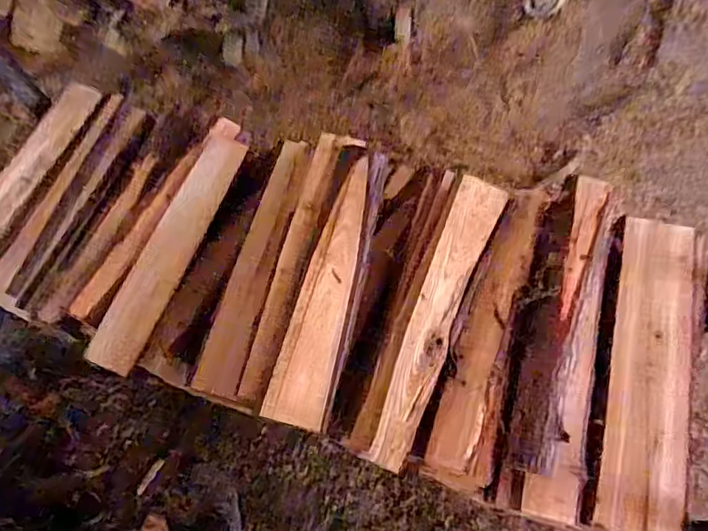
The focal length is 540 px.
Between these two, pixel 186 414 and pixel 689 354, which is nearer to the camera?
pixel 689 354

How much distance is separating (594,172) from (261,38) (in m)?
0.994

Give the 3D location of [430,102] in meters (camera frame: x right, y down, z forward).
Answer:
(0.215, -0.459, 1.531)

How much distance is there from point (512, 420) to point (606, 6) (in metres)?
1.383

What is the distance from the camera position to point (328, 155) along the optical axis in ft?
3.342

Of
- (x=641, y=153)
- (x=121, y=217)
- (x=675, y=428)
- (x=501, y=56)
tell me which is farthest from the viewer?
(x=501, y=56)

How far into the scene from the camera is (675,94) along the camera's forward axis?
152.0cm

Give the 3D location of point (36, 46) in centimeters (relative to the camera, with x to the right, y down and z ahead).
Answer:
(-78.5, -54.1, 134.2)

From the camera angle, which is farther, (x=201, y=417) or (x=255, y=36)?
(x=255, y=36)

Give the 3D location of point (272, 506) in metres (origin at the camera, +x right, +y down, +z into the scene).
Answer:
(-0.170, 0.502, 1.132)

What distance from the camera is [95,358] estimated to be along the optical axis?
0.972m

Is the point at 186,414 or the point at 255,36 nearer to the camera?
the point at 186,414

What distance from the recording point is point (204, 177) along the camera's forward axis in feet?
3.589

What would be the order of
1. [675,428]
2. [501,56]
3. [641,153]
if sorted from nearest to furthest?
[675,428] < [641,153] < [501,56]

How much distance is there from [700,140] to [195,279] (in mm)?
1348

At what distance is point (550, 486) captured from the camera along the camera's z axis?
76.5cm

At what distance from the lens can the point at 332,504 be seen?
1134mm

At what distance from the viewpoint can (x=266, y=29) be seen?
160.8 cm

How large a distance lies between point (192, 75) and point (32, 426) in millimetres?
969

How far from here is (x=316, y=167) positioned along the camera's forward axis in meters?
1.006

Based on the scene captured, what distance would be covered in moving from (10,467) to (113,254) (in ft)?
1.782

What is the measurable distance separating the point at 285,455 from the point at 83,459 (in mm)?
450

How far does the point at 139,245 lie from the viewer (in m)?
1.071
